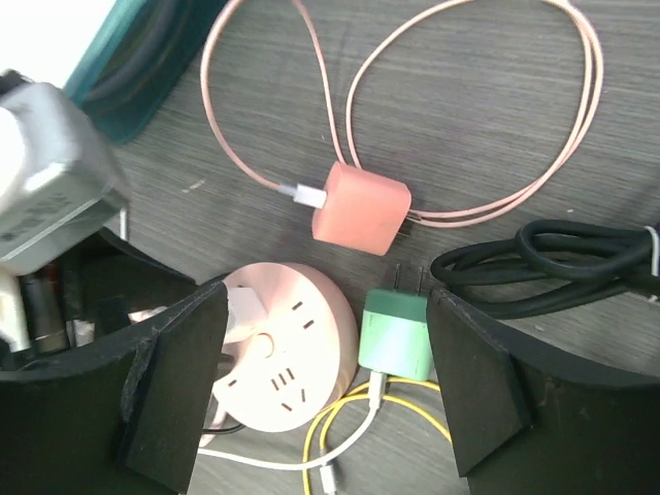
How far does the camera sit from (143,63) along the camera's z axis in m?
0.294

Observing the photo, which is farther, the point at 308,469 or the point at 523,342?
the point at 308,469

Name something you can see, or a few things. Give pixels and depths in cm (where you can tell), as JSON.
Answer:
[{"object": "black cable", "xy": [557, 258]}, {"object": "pink plug", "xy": [361, 205], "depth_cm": 21.6}, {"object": "socket", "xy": [299, 361], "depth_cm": 23.2}, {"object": "green plug", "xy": [397, 333], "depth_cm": 21.5}]

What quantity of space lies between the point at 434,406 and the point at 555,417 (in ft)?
0.596

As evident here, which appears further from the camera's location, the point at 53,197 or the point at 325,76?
the point at 325,76

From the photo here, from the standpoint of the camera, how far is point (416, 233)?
24.2cm

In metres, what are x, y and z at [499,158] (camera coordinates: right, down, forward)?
(0.094, -0.050, 0.226)

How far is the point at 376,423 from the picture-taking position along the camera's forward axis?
0.800 feet

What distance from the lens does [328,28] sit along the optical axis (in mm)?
274

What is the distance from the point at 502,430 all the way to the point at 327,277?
17.9 cm

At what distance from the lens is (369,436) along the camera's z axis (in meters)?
0.245

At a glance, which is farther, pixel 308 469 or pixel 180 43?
pixel 180 43

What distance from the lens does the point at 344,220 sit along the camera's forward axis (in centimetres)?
22.1

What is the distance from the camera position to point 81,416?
65 mm

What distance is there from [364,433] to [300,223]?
0.139m

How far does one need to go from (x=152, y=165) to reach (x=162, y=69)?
75mm

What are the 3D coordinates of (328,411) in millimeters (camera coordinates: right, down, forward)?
(-2, 105, 257)

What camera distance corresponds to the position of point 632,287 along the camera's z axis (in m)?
0.168
